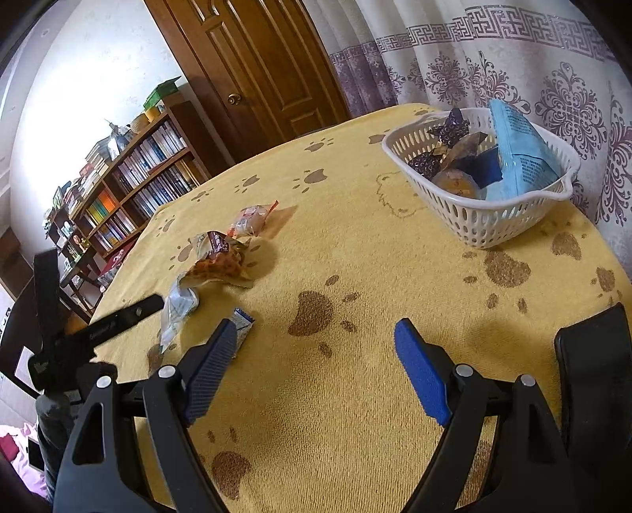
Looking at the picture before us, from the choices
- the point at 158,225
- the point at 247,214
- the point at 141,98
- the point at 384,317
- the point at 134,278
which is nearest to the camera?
the point at 384,317

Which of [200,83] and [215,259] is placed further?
[200,83]

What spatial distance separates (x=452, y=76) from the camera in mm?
366

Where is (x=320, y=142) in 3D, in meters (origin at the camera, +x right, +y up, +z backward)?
(0.014, 0.242, -0.468)

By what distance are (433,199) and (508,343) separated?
114 mm

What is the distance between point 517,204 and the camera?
0.100 meters

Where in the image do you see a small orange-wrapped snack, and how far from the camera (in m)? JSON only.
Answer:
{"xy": [253, 221], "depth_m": 0.306}

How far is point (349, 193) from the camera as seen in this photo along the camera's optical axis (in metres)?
0.297

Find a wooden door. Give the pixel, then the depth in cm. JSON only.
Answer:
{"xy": [257, 67], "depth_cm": 100.3}

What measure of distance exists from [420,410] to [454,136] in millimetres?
240

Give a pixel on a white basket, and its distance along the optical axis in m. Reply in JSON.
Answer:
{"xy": [474, 213], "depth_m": 0.122}

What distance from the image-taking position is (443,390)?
0.209 feet

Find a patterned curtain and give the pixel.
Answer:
(514, 71)

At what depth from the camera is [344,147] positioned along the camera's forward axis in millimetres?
407

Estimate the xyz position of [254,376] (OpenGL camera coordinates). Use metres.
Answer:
(-0.049, -0.097, -0.177)

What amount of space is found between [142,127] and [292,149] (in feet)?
3.846

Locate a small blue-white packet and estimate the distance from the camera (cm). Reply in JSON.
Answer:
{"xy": [243, 328], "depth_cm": 20.7}

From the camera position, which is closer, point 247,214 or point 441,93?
point 247,214

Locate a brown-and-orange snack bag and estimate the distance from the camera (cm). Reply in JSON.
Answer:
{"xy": [217, 261], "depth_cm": 24.0}

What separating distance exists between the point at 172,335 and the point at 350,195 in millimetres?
267

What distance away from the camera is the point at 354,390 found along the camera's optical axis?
5.62 inches

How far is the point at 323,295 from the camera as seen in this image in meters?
0.208

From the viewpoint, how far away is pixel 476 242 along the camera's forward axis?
15.6cm
